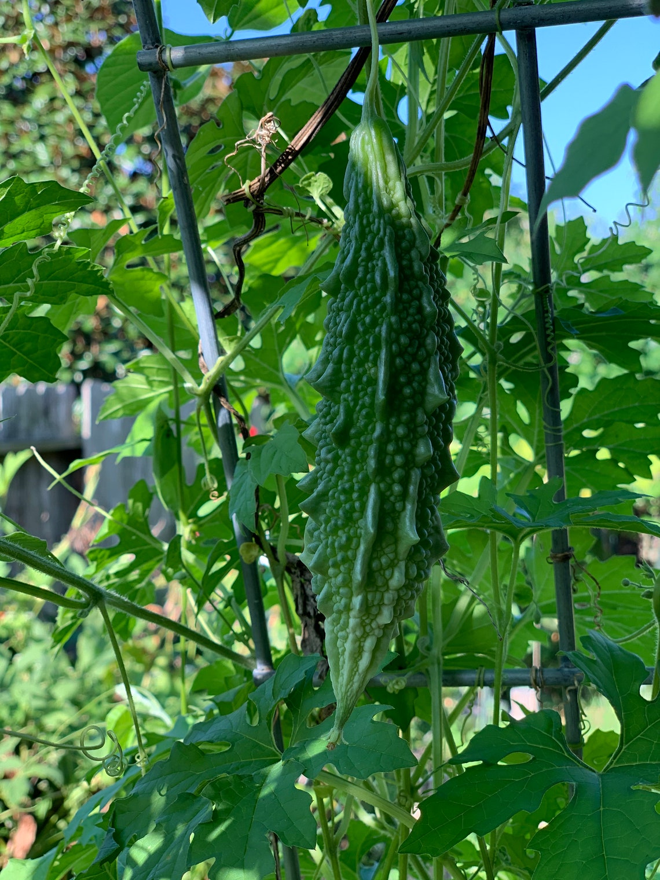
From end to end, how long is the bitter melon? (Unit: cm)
20.9cm
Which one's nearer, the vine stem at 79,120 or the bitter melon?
the bitter melon
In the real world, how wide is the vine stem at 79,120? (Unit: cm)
0.3cm
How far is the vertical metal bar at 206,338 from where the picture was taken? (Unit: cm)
49.9cm
